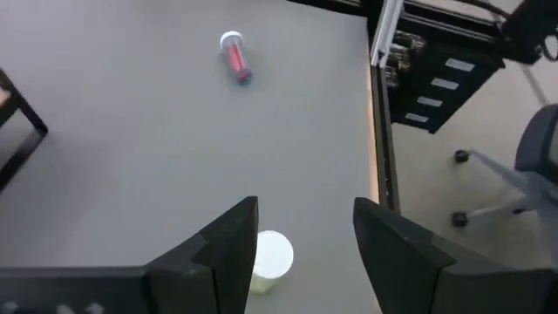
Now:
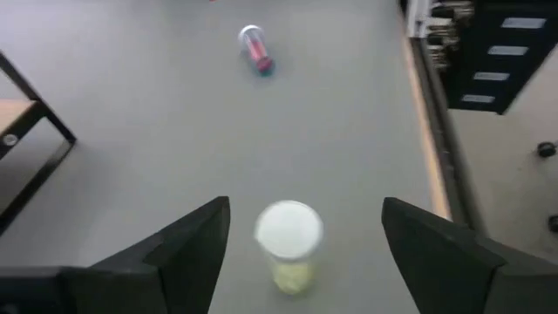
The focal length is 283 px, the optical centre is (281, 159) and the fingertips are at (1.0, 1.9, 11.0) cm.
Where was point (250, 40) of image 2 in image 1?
[231, 47]
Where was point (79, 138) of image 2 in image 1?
[51, 128]
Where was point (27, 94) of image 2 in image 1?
[0, 84]
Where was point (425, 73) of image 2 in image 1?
[378, 96]
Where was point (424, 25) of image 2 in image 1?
[384, 56]
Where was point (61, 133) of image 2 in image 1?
[30, 121]
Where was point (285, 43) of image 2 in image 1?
[263, 51]
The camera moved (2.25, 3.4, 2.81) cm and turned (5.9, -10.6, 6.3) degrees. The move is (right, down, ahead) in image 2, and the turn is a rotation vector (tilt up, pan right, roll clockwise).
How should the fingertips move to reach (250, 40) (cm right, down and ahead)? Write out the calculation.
In image 1: (231, 47)
Lens distortion: small
With the camera's turn undone = (231, 47) rotated by (-5.9, 10.6, -6.3) degrees = (275, 84)
Shift in y = 84 - 40 = 44 px
Pixels from centre = 84 - 159 = -75 px
Depth = (focal length · move down - pixels from centre · move ahead) / shift = (283 · 3.4 - (-75) · 2.81) / 44 = (962.2 - (-210.75)) / 44 = 1172.95 / 44 = 26.7 cm
Right of the camera = (x - centre x) · depth / focal length = (250 - 281) · 26.7 / 283 = -2.9 cm
Down from the camera = (y - centre y) · depth / focal length = (40 - 159) · 26.7 / 283 = -11.2 cm
Offset = (right, down, depth) - fingertips = (-2.9, -11.2, 26.7) - (1.0, 1.9, 11.0) = (-3.9, -13.1, 15.7) cm
Between the fingers? no
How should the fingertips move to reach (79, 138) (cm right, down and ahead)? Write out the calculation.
In image 1: (51, 128)
Lens distortion: small
With the camera's turn undone = (51, 128) rotated by (-5.9, 10.6, -6.3) degrees = (127, 179)
Shift in x = 127 - 79 = 48 px
Pixels from centre = 127 - 281 = -154 px
Depth = (focal length · move right - pixels from centre · move ahead) / shift = (283 · 2.25 - (-154) · 2.81) / 48 = (636.75 - (-432.74)) / 48 = 1069.49 / 48 = 22.3 cm
Right of the camera ≈ -16.1 cm
Down from the camera ≈ -1.7 cm
Offset = (right, down, depth) - fingertips = (-16.1, -1.7, 22.3) - (1.0, 1.9, 11.0) = (-17.1, -3.6, 11.3) cm
Between the fingers? no
